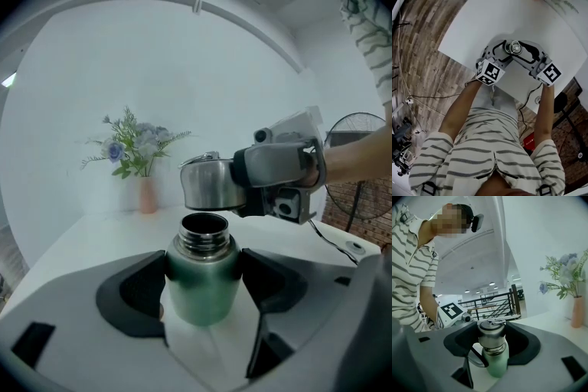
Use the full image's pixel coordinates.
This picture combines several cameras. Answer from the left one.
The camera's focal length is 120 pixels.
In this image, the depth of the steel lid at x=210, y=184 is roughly 5.8 cm.
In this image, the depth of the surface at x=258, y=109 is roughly 51.8 cm.
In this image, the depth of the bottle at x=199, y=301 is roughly 8.6 cm.
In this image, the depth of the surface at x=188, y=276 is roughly 8.4 cm.
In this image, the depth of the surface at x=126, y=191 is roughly 38.4 cm.
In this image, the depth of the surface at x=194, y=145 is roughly 44.3 cm.
